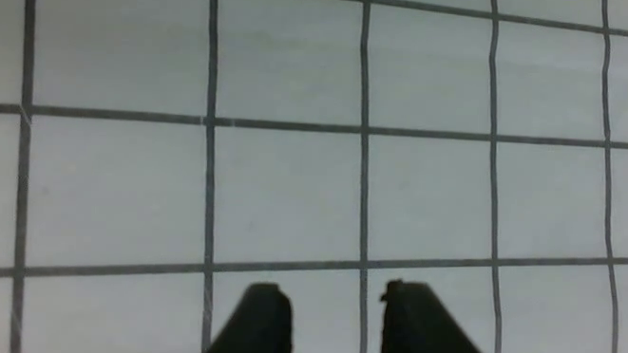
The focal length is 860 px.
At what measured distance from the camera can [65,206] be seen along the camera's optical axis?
0.22 m

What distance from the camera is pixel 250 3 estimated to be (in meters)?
0.24

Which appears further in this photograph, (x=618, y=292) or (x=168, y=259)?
(x=618, y=292)

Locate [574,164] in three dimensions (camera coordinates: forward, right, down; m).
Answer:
(0.295, 0.090, -0.004)

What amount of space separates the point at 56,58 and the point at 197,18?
40 millimetres

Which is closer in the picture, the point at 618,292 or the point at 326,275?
the point at 326,275

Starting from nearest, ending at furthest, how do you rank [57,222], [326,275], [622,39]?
[57,222] → [326,275] → [622,39]

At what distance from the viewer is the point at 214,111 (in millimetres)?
239

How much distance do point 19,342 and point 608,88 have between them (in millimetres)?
208

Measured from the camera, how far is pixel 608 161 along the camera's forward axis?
0.30 meters

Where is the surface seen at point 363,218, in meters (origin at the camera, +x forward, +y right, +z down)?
(0.260, 0.015, 0.013)

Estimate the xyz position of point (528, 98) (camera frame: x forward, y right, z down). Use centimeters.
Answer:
(28.7, 7.2, -2.6)

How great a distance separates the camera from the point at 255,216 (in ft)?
0.80

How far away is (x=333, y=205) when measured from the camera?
25.5cm

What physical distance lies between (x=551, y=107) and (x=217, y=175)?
0.12m

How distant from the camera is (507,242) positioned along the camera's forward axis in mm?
284

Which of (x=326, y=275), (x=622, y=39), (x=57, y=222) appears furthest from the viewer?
(x=622, y=39)

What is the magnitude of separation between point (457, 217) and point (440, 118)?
3.2 cm

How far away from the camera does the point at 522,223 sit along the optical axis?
0.941 feet

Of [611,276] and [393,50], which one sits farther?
[611,276]

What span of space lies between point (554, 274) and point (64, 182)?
0.17m

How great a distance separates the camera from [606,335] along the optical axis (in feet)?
0.99

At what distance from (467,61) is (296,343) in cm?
10.5
